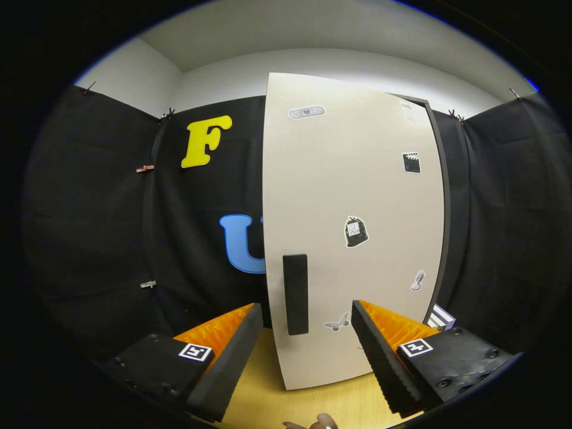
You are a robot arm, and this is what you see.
far object the point at (469, 251) vs the small square black-and-white marker at (195, 351): the point at (469, 251)
camera-nearest of the point at (139, 256) and the point at (456, 249): the point at (456, 249)
camera distance the point at (227, 90) minus the point at (442, 176): 56 cm
3D distance between the point at (218, 245) and the small square black-and-white marker at (195, 351): 81 cm
distance the point at (227, 90) to the point at (442, 176): 109 cm
the point at (227, 168) depth estimate: 82 cm
the point at (227, 168) / the point at (139, 256) distance: 72 cm
